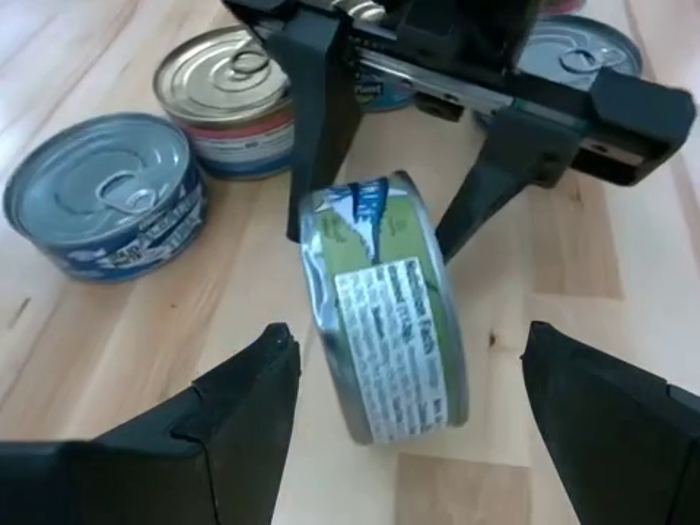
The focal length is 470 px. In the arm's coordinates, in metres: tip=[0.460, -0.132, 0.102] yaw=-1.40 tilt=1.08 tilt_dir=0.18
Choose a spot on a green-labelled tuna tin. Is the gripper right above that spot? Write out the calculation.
Green-labelled tuna tin: pixel (384, 312)
Spot straight below the gripper: (405, 392)
Error right in the image ≈ -0.006 m
Error up in the image ≈ 0.014 m
Image right, in the arm's axes = (cos(yaw), sin(yaw)) = (cos(-1.40), sin(-1.40)) = (0.170, -0.985)
Image up, in the arm's axes = (-sin(yaw), cos(yaw)) = (0.985, 0.170)
Move = error right × image right + error up × image up = -0.006 × (0.170, -0.985) + 0.014 × (0.985, 0.170) = (0.013, 0.008) m
Target = tip + move = (0.460, -0.132) + (0.013, 0.008) = (0.473, -0.124) m
Distance to move = √(0.013² + 0.008²) = 0.015 m
Lined up (within 0.02 m)? 0.015 < 0.02, so yes
